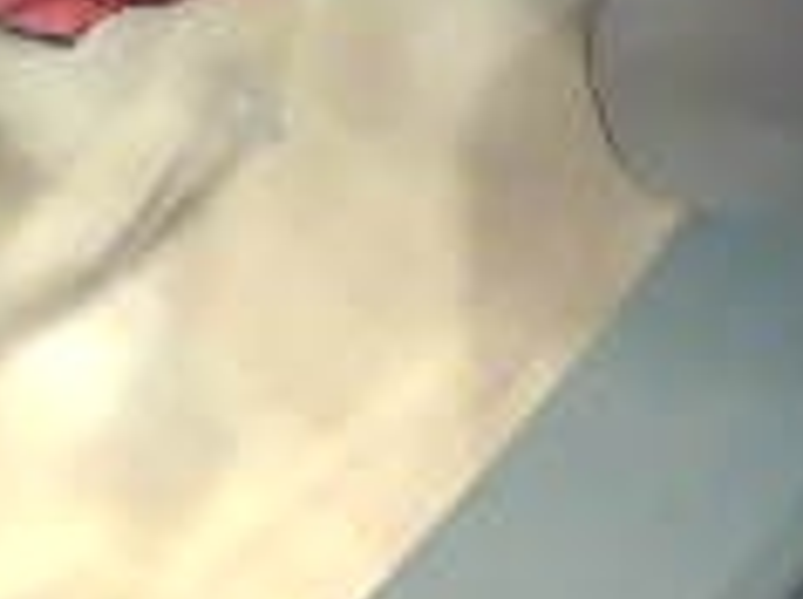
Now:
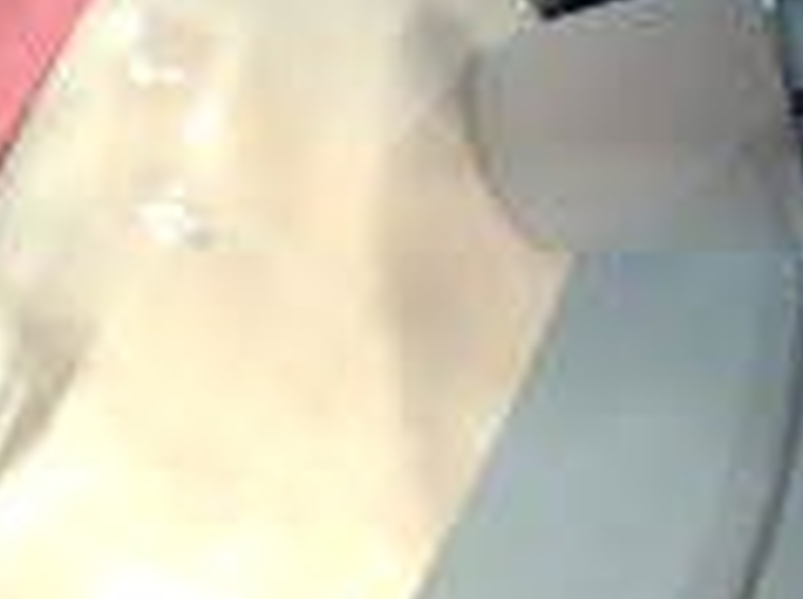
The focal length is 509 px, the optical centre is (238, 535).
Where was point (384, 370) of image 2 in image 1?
[452, 281]
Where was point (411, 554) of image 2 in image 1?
[449, 471]
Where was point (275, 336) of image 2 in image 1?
[341, 229]
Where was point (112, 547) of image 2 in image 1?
[151, 408]
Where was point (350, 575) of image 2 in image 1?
[381, 477]
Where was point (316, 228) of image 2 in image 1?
[400, 126]
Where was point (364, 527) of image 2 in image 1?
[403, 433]
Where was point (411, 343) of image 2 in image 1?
[487, 259]
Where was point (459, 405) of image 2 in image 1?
[528, 332]
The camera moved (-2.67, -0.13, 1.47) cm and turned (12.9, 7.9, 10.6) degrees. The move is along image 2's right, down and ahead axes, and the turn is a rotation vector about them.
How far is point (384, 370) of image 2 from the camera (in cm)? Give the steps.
In image 1: (452, 281)
Lens distortion: too large to triangulate
Depth ≈ 29.8 cm
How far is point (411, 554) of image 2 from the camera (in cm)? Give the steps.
In image 1: (449, 471)
Lens distortion: too large to triangulate
Depth ≈ 35.6 cm
